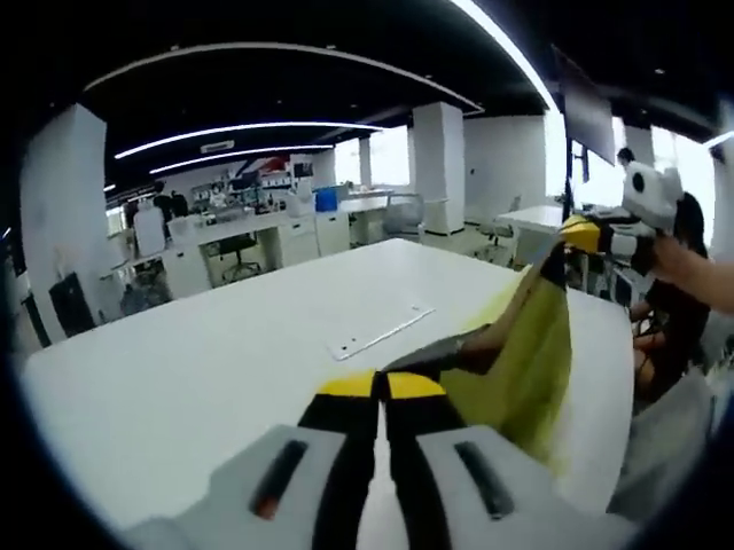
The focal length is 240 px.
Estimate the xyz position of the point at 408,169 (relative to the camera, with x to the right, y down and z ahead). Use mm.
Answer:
(766, -2418, 5532)

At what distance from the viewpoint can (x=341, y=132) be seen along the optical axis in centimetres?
613.2

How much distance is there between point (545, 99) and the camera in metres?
2.632

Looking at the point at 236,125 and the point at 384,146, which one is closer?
the point at 236,125

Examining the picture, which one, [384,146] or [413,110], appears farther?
[384,146]

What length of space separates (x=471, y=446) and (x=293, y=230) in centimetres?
242.1

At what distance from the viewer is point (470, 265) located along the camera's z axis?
918 millimetres

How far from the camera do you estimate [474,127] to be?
14.982 feet

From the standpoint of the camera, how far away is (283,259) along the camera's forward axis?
2.289m

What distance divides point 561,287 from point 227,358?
61.3cm

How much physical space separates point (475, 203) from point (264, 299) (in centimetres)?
534.0

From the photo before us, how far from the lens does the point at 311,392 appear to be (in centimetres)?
38.0

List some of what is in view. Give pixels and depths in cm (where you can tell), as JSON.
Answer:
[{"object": "garment", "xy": [522, 368]}, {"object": "white table", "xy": [207, 355], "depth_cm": 44.4}]

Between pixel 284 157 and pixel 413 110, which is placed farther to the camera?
pixel 284 157

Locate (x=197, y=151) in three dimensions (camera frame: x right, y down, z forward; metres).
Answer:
(-4.565, -2.955, 4.341)

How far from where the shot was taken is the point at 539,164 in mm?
3757

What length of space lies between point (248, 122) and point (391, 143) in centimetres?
363.1

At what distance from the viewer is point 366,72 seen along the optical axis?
2.898 metres
